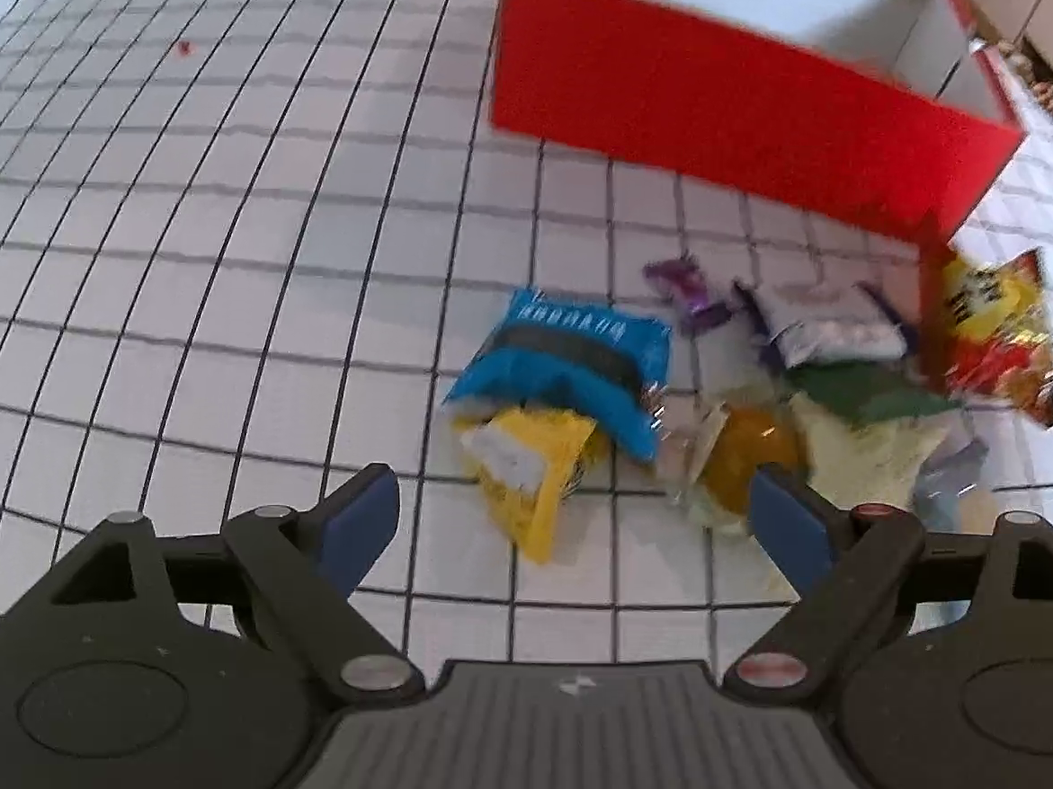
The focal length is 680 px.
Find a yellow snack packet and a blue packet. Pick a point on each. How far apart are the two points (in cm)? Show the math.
Yellow snack packet: pixel (529, 458), depth ≈ 22.8 cm
Blue packet: pixel (593, 360), depth ≈ 24.5 cm
Difference in the image plane ≈ 4.0 cm
Depth difference = 24.5 - 22.8 = 1.7 cm
Distance = √(difference in the image plane² + depth difference²) = √(4.0² + 1.7²) = 4.3 cm
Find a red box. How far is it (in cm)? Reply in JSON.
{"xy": [718, 32], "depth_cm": 27.9}
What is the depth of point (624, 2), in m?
0.277
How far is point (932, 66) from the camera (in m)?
0.398
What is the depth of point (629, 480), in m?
0.263
